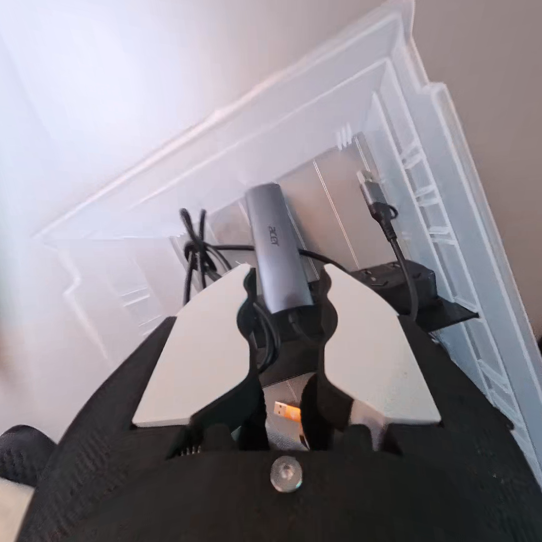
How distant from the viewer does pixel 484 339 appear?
143 millimetres

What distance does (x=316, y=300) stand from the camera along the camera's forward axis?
16.7 centimetres

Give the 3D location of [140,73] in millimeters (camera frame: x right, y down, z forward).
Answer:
(-106, -160, 242)

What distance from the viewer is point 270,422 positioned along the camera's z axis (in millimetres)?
270

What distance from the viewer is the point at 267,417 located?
27.0 centimetres

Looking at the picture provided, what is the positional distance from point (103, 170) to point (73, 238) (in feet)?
0.404

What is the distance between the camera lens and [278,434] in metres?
0.270

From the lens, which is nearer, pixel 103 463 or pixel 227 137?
pixel 103 463

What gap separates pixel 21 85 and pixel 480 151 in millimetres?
393

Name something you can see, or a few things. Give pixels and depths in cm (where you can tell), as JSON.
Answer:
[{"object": "orange plug", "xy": [286, 412], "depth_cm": 25.3}, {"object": "clear plastic bin", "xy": [455, 182]}, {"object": "grey hub", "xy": [277, 248], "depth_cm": 17.3}, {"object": "black block", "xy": [395, 280], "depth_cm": 17.1}, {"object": "grey plug", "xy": [371, 189], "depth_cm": 18.8}]

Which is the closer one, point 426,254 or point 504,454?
point 504,454

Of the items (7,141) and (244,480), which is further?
(7,141)

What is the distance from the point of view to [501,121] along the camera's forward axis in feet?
0.602

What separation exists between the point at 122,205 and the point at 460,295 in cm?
20.4

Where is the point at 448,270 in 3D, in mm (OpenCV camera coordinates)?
(107, 0, 155)

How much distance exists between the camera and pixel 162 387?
7.0 cm

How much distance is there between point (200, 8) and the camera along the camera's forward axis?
222mm

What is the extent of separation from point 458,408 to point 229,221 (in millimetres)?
211
